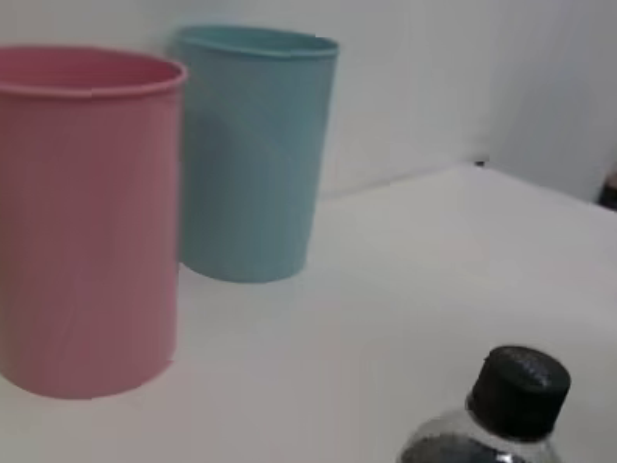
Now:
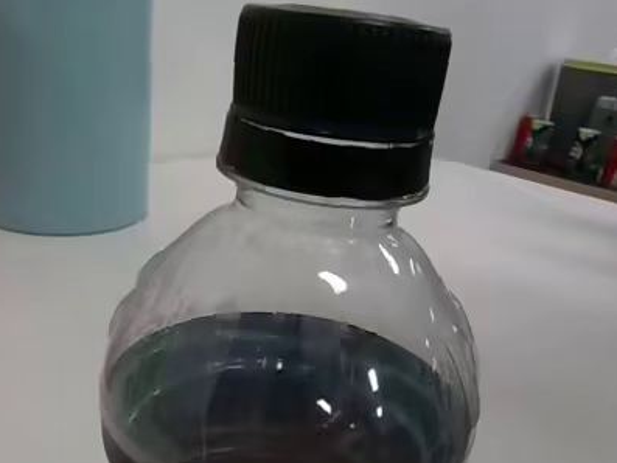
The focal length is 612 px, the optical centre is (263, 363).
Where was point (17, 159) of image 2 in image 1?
[222, 227]
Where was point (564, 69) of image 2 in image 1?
out of view
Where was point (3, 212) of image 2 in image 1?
[205, 263]
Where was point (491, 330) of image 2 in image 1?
[589, 387]
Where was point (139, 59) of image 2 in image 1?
[318, 151]
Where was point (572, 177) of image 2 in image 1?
out of view
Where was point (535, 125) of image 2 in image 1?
out of view
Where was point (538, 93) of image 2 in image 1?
out of view
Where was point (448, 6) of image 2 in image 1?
[578, 41]
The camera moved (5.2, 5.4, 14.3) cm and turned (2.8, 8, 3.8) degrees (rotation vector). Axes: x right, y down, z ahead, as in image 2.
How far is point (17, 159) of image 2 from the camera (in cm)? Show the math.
In image 1: (222, 227)
Lens distortion: small
Corrected for the turn = (222, 227) rotated by (-2.8, -8, -3.8) degrees = (128, 262)
Shift in x = 128 - 17 = 111 px
Pixels from centre = 128 - 263 = -135 px
Depth = (focal length * move right - pixels from centre * move ahead) / shift = (612 * 5.2 - (-135) * 14.3) / 111 = (3182.4 - (-1930.5)) / 111 = 5112.9 / 111 = 46.1 cm
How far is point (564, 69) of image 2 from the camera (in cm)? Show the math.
In image 1: out of view, so can't triangulate
Depth ~ 153.2 cm
